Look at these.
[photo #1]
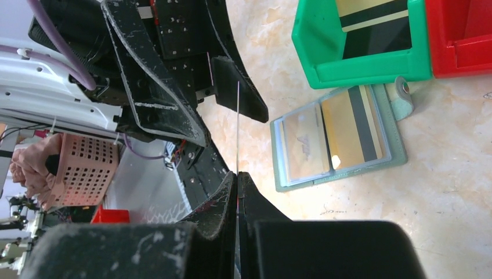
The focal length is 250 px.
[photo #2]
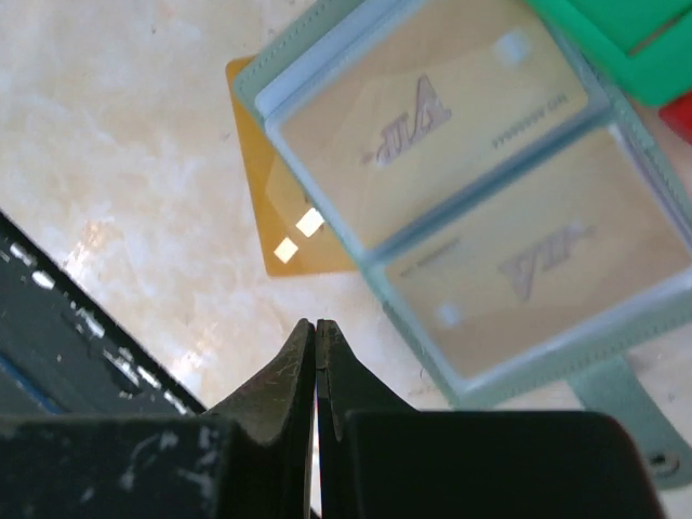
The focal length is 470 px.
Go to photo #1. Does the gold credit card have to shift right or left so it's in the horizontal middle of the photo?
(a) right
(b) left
(b)
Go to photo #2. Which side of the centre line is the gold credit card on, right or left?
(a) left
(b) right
(b)
